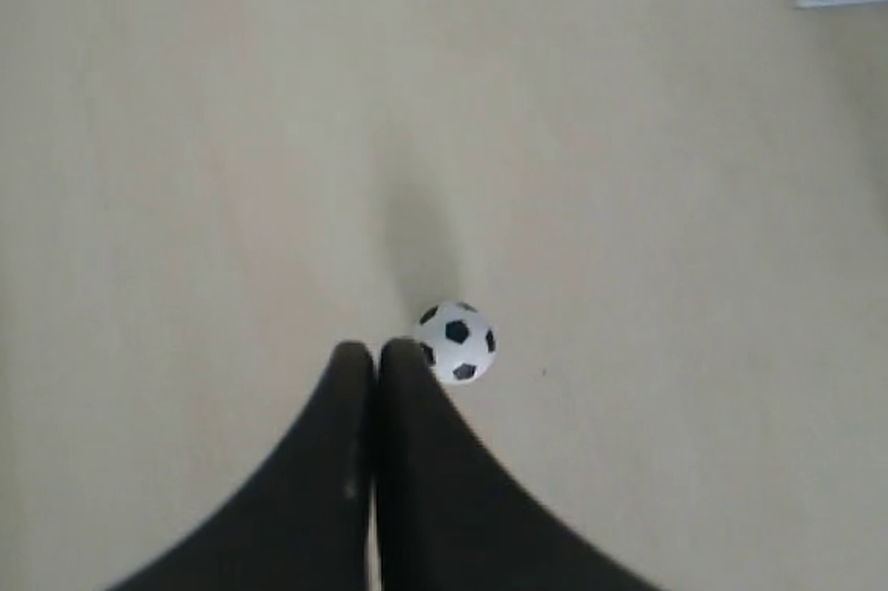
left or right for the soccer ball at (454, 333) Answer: Right.
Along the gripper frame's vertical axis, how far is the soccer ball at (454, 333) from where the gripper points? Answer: 9.9 centimeters down.
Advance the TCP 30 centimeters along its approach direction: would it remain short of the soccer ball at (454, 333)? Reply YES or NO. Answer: NO.
